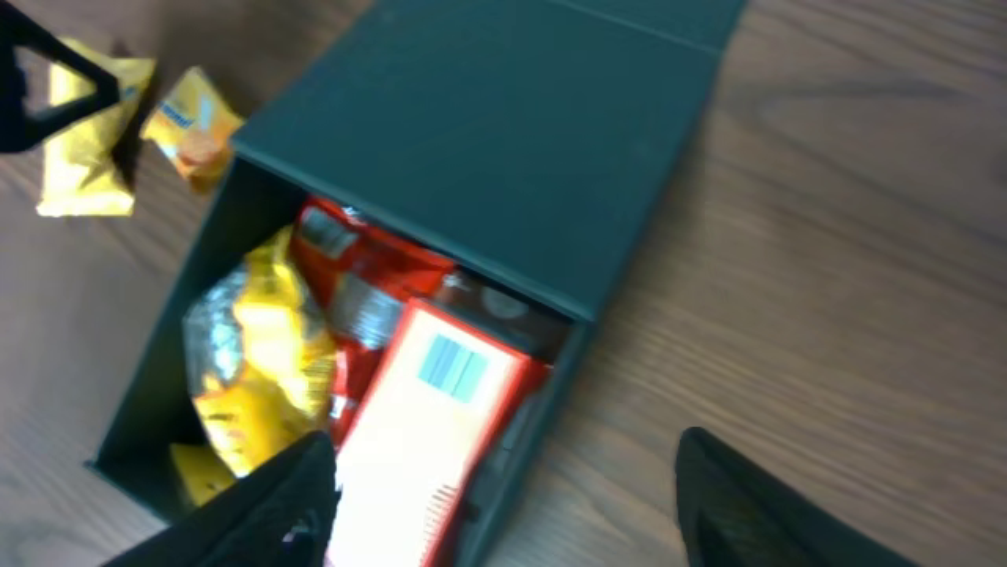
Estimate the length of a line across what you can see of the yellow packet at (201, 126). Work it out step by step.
Physical span ≈ 5.2 cm
Edge pixels: (170, 158), (225, 103)
Span in pixels = √((225 − 170)² + (158 − 103)²) = 78 px
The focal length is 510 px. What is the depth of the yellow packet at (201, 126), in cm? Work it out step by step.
Depth = focal length × physical span ÷ span in pixels = 510 × 5.2 ÷ 78 = 34.0 cm
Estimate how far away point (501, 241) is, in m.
0.230
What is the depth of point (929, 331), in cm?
25.5
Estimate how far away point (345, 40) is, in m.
0.296
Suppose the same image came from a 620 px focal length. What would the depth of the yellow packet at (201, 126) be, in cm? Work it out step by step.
Depth = focal length × physical span ÷ span in pixels = 620 × 5.2 ÷ 78 = 41.3 cm
